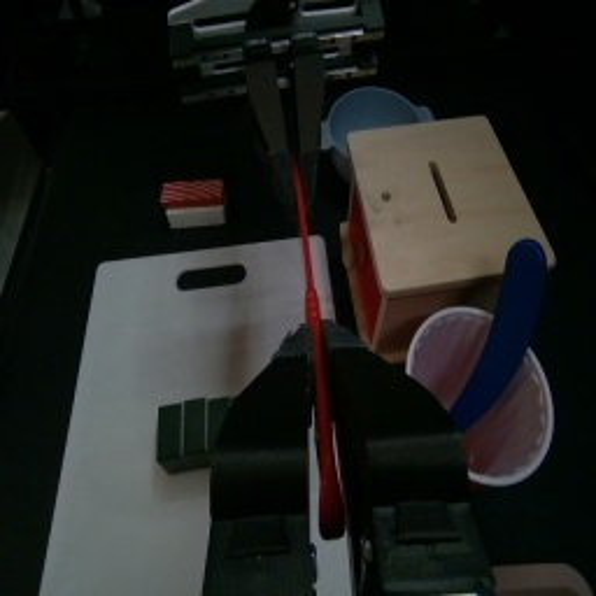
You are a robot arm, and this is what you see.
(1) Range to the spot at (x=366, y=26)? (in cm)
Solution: 23.6 centimetres.
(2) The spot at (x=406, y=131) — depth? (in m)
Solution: Depth: 0.344 metres.
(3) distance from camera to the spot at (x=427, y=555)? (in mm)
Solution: Depth: 66 millimetres.
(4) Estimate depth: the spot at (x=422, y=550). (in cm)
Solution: Depth: 6.7 centimetres.
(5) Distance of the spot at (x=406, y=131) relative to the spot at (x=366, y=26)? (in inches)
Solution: Close to 4.9 inches.
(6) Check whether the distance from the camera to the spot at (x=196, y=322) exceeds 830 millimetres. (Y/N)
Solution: N
